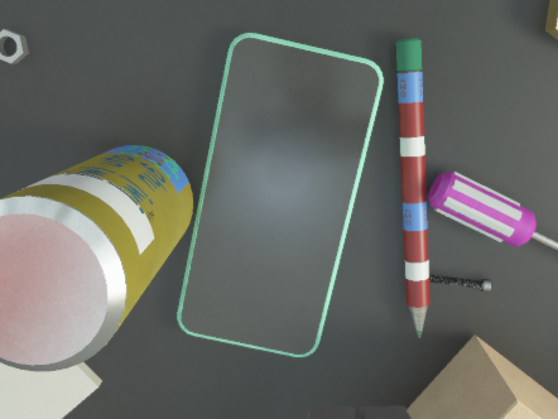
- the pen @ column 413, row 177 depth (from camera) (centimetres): 31
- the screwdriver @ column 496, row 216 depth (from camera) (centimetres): 30
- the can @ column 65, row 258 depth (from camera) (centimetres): 19
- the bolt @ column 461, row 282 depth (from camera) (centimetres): 32
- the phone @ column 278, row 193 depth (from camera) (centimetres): 31
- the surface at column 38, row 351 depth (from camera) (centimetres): 20
